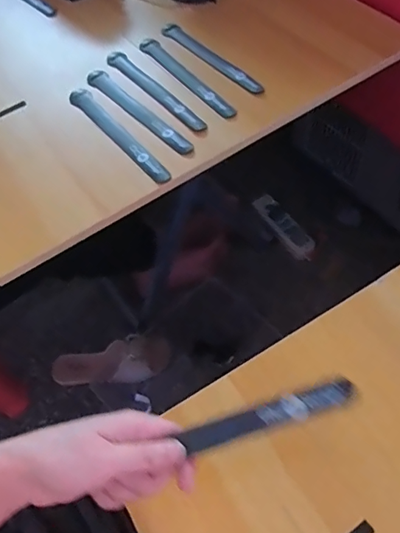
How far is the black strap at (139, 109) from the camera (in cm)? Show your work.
Edges: (89, 73), (191, 151)
Real span ≈ 15.5 cm
Span in the image = √((191 − 89)² + (151 − 73)²) = 128 px
Focal length ≈ 470 px
Distance = focal length × real span ÷ span in the image = 470 × 15.5 ÷ 128 = 56.9 cm
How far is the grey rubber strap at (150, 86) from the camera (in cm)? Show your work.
Edges: (110, 54), (205, 129)
Real span ≈ 15.1 cm
Span in the image = √((205 − 110)² + (129 − 54)²) = 121 px
Distance = focal length × real span ÷ span in the image = 470 × 15.1 ÷ 121 = 58.7 cm
